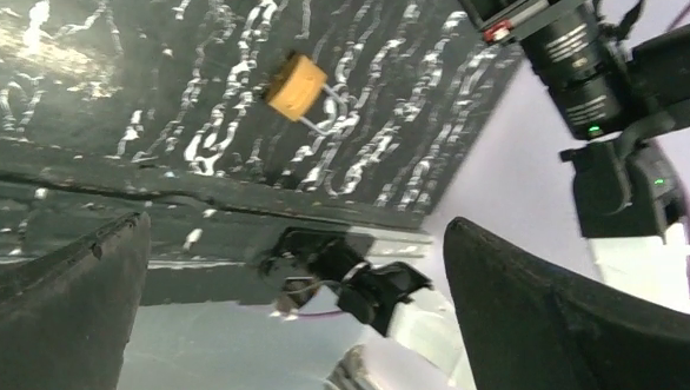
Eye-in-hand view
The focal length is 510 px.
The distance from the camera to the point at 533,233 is 82.2 cm.
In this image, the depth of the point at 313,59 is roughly 49.8 cm.
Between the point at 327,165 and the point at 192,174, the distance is 18.5 cm.
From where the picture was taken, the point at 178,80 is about 40.4 cm away.
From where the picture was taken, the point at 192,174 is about 47.0 cm away.
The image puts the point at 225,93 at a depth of 44.4 cm.
